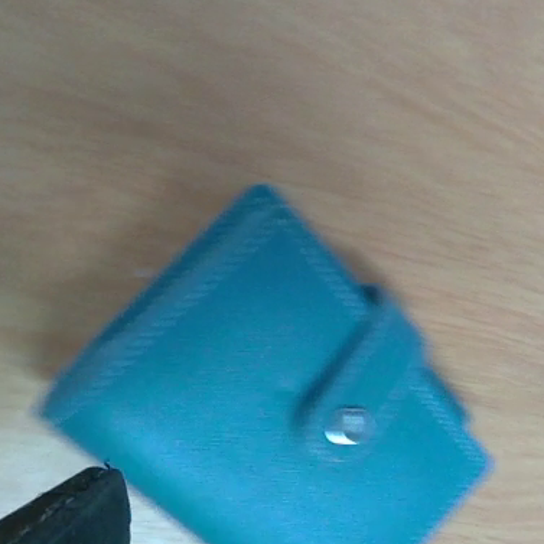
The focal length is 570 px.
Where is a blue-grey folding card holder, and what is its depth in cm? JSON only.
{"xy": [261, 393], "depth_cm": 13.2}
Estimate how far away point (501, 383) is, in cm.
19.5
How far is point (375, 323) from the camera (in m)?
0.144
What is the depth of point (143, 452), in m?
0.123
